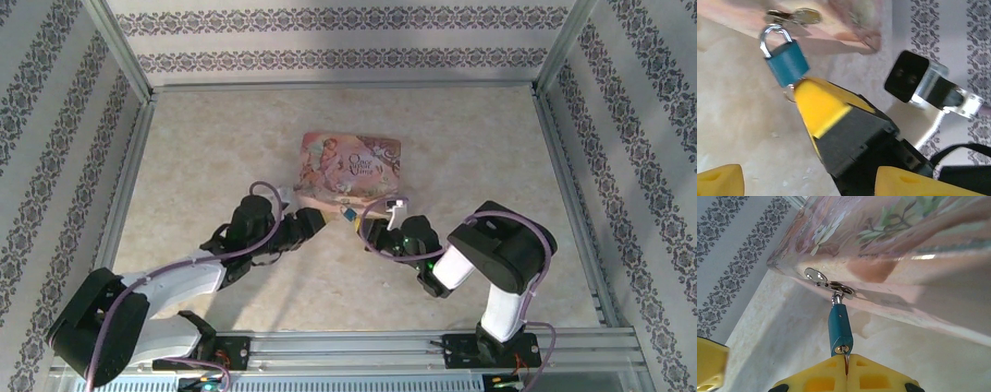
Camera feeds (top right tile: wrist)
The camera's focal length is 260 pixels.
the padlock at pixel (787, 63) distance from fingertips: 9.0cm
